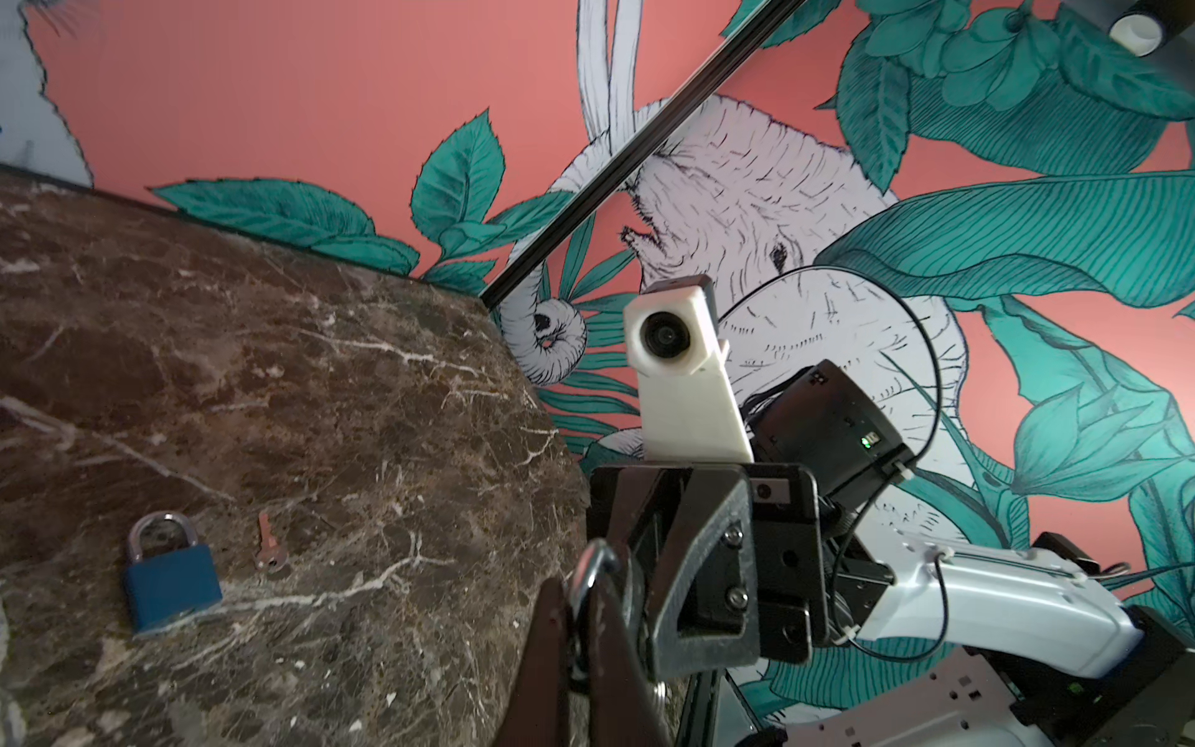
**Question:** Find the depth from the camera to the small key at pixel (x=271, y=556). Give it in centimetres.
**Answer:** 30.1 centimetres.

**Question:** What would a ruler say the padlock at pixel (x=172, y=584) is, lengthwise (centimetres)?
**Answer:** 6.7 centimetres.

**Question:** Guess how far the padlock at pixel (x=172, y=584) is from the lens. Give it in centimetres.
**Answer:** 24.4 centimetres.

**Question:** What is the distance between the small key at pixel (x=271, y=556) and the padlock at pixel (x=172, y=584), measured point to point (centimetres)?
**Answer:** 5.9 centimetres.

